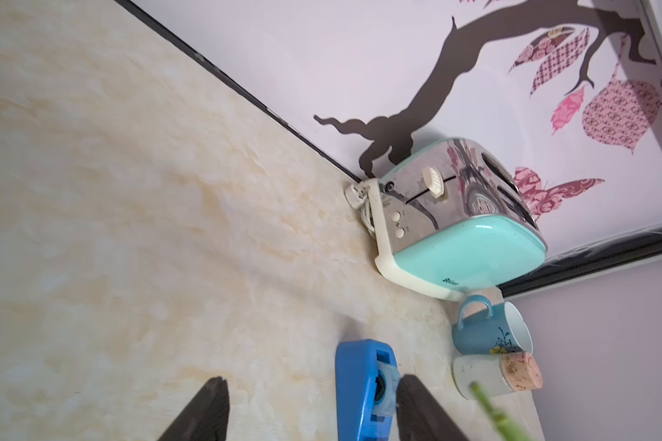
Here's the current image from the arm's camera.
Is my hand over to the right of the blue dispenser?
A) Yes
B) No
B
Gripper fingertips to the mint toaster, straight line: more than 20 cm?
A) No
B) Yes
B
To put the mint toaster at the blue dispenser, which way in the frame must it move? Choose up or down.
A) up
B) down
B
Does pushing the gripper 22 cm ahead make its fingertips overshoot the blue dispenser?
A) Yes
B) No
A
